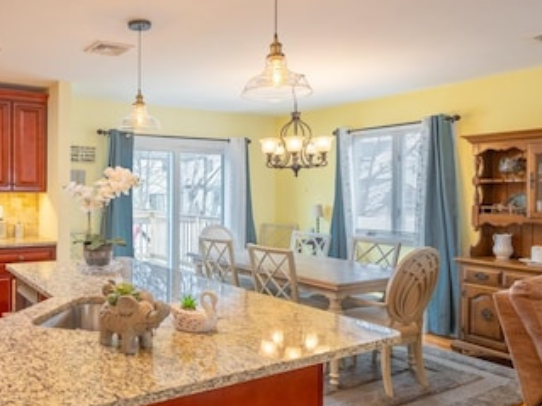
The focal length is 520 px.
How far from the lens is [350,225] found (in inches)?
244

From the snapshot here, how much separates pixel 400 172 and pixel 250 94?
3742 mm

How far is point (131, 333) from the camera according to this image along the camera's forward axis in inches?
62.4

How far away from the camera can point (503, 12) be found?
3.36 m

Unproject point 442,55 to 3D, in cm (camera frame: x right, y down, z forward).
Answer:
(125, -112, 427)

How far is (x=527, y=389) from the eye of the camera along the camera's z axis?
275 centimetres

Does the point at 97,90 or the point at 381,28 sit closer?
the point at 381,28

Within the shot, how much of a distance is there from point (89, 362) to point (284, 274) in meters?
2.46

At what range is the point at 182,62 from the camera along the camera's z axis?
406 cm

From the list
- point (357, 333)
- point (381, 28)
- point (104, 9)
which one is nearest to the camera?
point (357, 333)

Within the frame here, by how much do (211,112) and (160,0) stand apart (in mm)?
3759

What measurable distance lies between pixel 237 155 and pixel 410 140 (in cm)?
205

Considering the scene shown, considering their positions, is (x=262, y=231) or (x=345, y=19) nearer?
(x=345, y=19)

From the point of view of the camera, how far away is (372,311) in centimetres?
389

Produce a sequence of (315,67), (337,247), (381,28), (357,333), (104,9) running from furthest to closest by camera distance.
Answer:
1. (337,247)
2. (315,67)
3. (381,28)
4. (104,9)
5. (357,333)

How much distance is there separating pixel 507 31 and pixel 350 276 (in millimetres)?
1895

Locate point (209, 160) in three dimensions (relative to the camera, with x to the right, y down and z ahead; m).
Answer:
(-0.80, -0.54, 6.61)

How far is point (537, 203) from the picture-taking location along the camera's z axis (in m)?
4.62

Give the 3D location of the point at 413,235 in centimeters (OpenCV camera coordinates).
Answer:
(142, 33, 580)

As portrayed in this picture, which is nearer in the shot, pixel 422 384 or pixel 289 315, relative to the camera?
pixel 289 315

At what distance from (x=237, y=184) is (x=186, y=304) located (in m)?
4.85

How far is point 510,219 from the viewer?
4.77 metres

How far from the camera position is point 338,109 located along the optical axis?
6.38m
